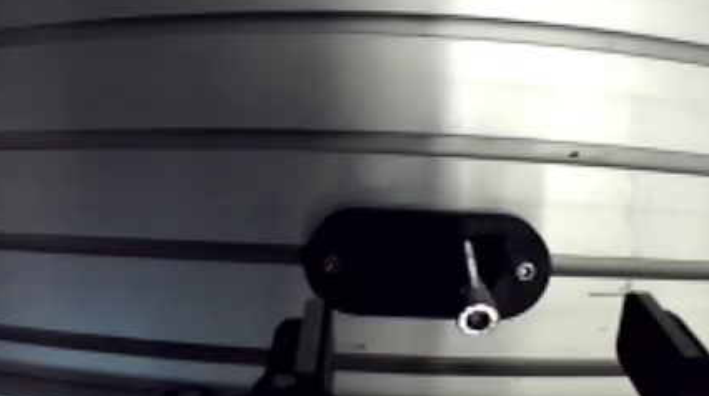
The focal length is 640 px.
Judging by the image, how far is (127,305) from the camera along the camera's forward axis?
0.285 meters

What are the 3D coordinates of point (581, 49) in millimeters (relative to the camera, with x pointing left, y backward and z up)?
(-95, -253, 64)

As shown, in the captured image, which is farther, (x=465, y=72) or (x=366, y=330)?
(x=366, y=330)

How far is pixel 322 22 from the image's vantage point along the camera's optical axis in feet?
0.855

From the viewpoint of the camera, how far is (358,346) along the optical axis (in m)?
0.282

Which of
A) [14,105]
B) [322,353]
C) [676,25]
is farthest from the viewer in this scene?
[14,105]

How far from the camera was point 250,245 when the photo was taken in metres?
0.280

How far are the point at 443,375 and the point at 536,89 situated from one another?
13.5 cm

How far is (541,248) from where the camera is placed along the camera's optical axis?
0.854ft

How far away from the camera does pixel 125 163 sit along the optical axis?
273 millimetres

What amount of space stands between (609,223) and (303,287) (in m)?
0.138

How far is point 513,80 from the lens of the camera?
0.843 ft

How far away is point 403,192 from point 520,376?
10.3cm

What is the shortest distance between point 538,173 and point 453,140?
3.9cm

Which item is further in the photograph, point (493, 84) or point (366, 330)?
point (366, 330)

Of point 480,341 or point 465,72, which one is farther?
point 480,341

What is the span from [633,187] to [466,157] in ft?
0.249

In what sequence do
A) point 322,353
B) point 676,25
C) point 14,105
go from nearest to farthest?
point 322,353 → point 676,25 → point 14,105

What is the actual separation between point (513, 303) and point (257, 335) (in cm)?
11.5

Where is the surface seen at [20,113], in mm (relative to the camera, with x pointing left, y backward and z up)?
(157, -271, 42)

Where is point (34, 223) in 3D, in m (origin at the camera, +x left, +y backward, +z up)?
(0.154, -0.280, -0.010)

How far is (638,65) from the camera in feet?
0.826

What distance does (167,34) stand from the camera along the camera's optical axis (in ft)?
0.859
